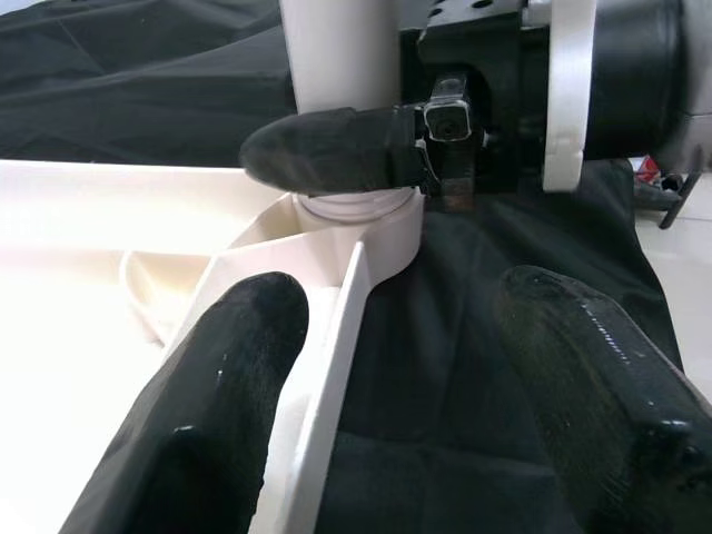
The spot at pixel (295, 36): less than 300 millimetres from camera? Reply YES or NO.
YES.

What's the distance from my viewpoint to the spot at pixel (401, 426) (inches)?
About 6.8 inches.

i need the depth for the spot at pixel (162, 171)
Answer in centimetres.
About 20.5 centimetres.

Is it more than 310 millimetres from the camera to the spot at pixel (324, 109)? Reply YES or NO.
NO.

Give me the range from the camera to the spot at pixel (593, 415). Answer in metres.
About 0.062 metres.

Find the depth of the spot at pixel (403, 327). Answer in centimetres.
About 20.4 centimetres.

